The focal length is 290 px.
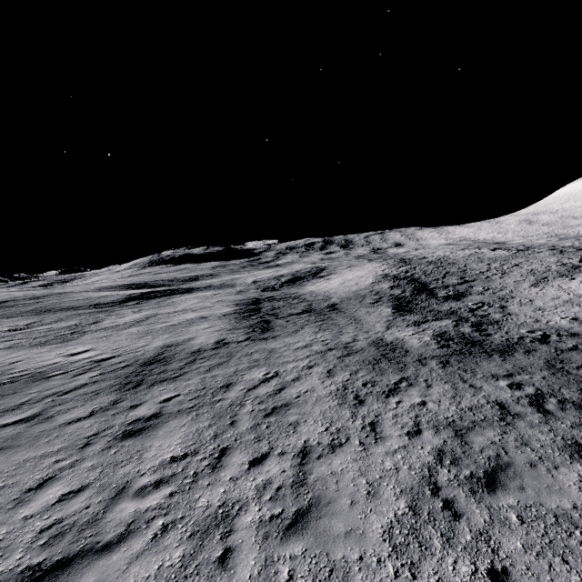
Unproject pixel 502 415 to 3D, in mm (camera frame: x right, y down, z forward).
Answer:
(6045, 3549, 8320)

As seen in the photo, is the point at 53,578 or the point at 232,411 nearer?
the point at 53,578

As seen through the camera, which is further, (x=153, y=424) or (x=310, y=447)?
(x=153, y=424)

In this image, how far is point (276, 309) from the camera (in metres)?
26.2

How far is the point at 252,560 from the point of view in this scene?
15.5 ft

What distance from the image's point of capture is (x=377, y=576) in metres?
4.37

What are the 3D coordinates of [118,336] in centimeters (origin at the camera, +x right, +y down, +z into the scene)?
(-1223, 326, 2066)

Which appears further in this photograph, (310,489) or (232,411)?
(232,411)

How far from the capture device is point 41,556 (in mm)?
5027

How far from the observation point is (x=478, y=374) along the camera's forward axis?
11.1 meters

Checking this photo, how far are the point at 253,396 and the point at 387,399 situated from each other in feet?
15.3

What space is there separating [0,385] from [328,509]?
53.8ft

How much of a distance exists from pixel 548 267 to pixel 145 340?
139ft

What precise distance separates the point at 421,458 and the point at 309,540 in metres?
3.28

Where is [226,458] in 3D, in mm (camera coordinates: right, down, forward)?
(-1602, 4194, 7273)

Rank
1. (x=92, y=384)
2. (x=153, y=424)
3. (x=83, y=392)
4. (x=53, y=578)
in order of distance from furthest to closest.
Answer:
1. (x=92, y=384)
2. (x=83, y=392)
3. (x=153, y=424)
4. (x=53, y=578)

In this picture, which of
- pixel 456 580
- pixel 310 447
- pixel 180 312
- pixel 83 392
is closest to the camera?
pixel 456 580

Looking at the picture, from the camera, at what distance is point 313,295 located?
109ft

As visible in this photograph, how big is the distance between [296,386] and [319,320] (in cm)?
1101

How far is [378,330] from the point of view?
1852 centimetres

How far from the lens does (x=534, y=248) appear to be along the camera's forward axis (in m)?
49.3

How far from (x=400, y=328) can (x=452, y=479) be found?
13174 millimetres

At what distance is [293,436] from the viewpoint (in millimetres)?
8008
